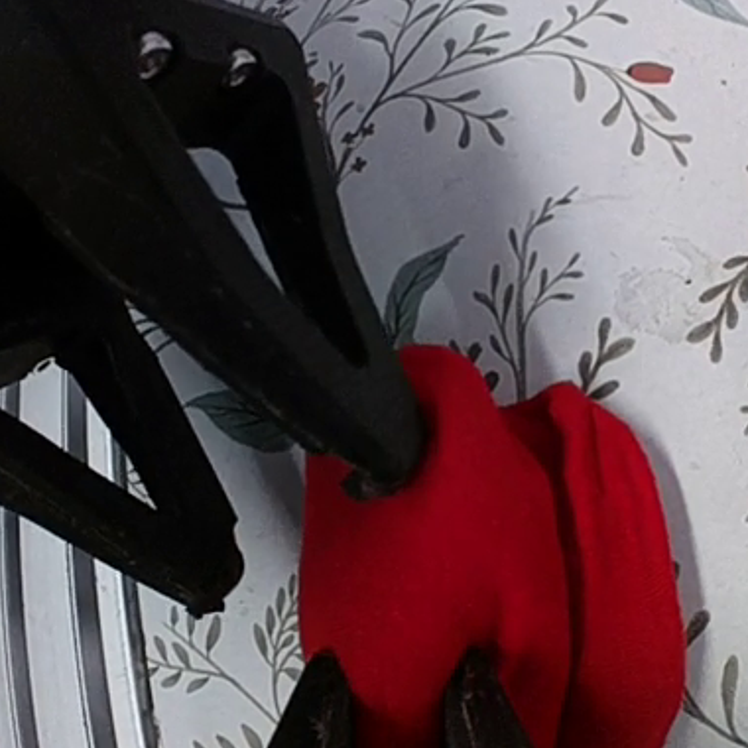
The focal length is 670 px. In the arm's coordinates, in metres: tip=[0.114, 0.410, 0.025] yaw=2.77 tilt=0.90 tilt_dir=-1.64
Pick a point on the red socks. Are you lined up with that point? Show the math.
Red socks: pixel (546, 577)
Spot straight below the gripper: (400, 677)
Gap right in the image ≈ 0.023 m
Gap up in the image ≈ 0.015 m
Image right, in the arm's axes = (cos(yaw), sin(yaw)) = (cos(2.77), sin(2.77)) = (-0.932, 0.363)
Image up, in the arm's axes = (-sin(yaw), cos(yaw)) = (-0.363, -0.932)
Move = gap right · image right + gap up · image up = 0.023 · (-0.932, 0.363) + 0.015 · (-0.363, -0.932) = (-0.027, -0.006) m
Target = tip + move = (0.114, 0.410) + (-0.027, -0.006) = (0.087, 0.404) m
Distance to move = √((-0.027)² + (-0.006)²) = 0.028 m
Lined up (within 0.02 m)? 0.028 ≥ 0.02, so no
